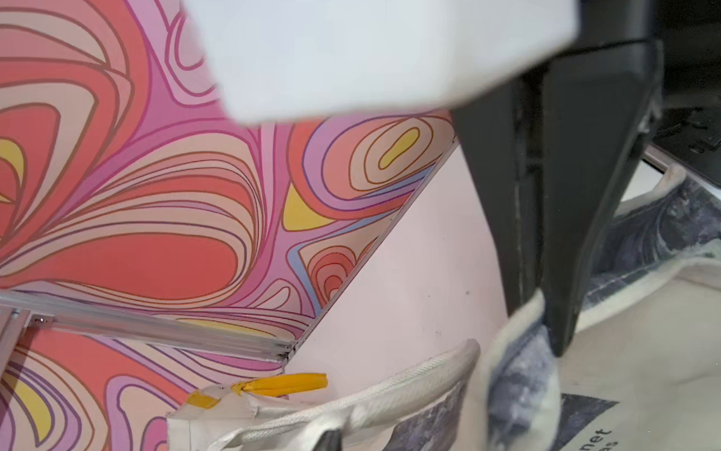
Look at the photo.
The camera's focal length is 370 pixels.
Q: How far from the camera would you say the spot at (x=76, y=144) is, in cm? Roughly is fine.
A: roughly 55 centimeters
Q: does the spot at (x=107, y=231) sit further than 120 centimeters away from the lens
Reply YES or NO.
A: NO
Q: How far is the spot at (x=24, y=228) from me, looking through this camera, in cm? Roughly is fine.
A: roughly 61 centimeters
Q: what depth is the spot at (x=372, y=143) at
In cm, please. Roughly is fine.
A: roughly 66 centimeters
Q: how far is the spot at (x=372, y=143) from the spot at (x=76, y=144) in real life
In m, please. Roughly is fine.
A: roughly 0.41 meters
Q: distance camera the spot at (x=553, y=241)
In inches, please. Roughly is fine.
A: roughly 4 inches
